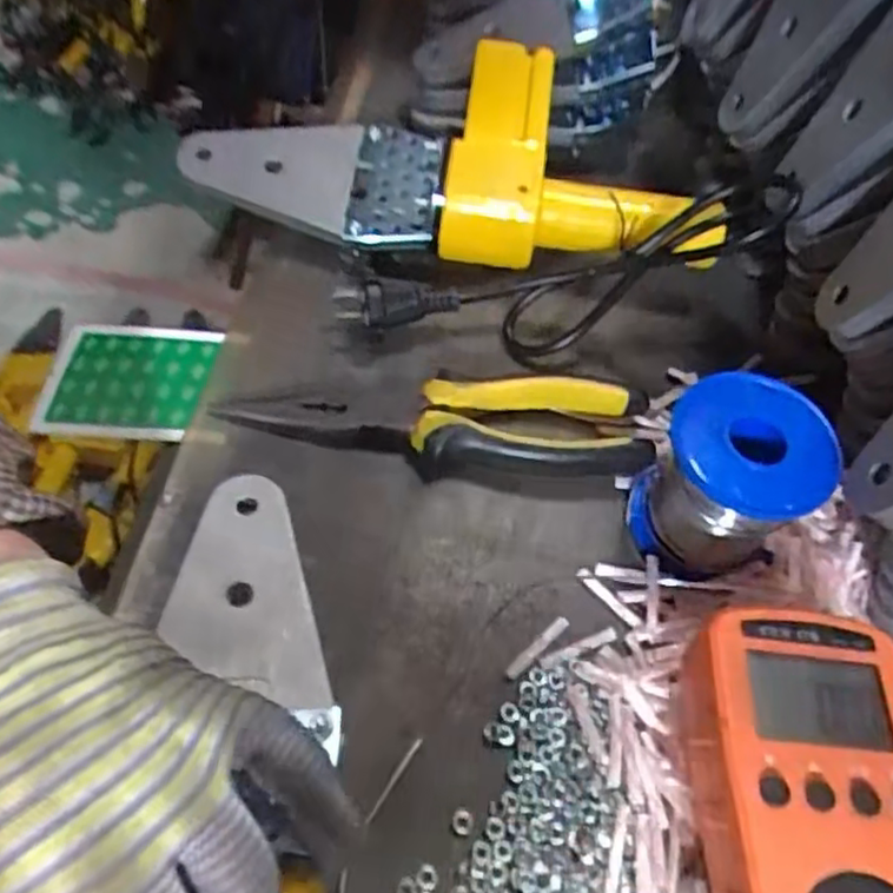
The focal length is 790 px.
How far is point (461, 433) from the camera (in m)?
0.338
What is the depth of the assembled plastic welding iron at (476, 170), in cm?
41.9
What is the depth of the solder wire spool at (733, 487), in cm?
31.8
